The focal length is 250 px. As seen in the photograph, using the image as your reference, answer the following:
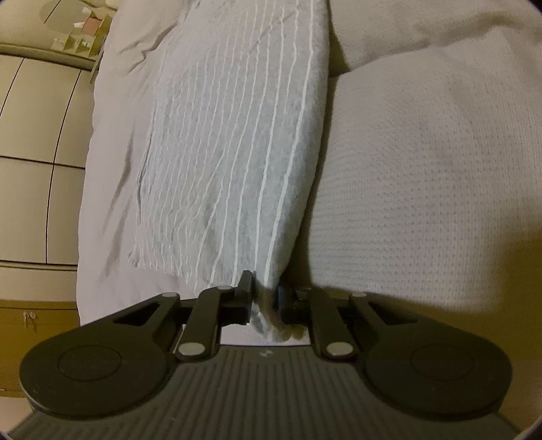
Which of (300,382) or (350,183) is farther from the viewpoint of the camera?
(350,183)

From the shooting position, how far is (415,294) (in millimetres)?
109

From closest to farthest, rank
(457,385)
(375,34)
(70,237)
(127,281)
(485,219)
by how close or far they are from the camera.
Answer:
1. (457,385)
2. (485,219)
3. (375,34)
4. (127,281)
5. (70,237)

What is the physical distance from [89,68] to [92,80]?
0.358ft

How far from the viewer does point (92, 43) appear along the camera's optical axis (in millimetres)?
1163

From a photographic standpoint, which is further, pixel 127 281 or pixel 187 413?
pixel 127 281

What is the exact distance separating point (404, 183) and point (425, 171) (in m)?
0.01

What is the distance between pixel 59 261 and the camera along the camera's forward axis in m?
1.28

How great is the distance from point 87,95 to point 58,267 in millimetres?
1232

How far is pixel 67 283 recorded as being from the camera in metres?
1.32

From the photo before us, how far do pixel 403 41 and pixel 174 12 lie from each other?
1.677ft

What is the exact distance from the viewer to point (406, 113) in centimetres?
12.0

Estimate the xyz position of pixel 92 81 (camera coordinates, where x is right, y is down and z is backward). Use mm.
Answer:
(-1296, -988, -1327)

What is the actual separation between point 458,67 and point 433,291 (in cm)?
12.6

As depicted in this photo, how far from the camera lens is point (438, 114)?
0.11m

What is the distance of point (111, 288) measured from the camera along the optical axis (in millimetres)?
424

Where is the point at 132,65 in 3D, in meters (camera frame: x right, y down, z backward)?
(-0.375, -0.414, -0.533)

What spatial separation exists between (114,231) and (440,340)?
0.53 metres

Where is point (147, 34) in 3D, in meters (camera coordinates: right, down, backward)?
(-0.307, -0.458, -0.460)

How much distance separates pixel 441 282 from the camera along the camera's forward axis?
10.0cm

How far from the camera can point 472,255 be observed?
9.0cm

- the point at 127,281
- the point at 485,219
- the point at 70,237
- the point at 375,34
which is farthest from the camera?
the point at 70,237

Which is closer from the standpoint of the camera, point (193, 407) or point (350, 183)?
point (193, 407)
